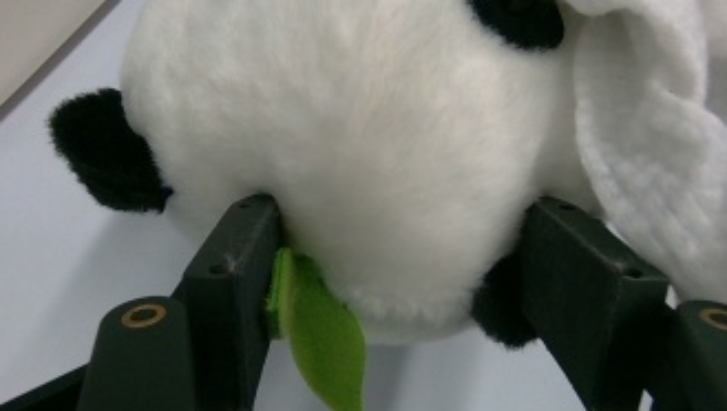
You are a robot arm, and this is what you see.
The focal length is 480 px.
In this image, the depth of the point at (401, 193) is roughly 4.1 in.
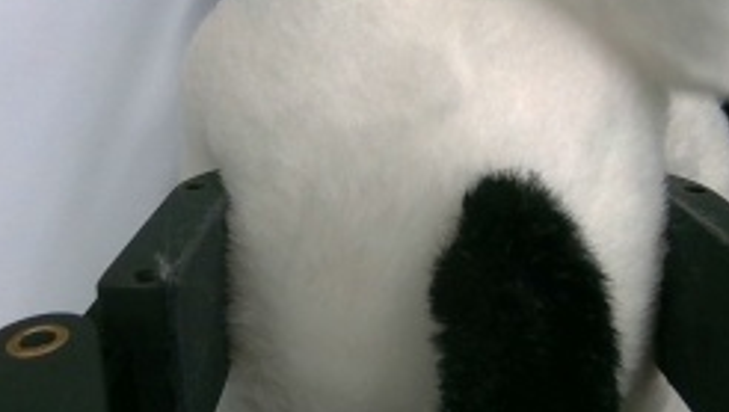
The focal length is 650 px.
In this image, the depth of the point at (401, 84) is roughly 3.4 in.
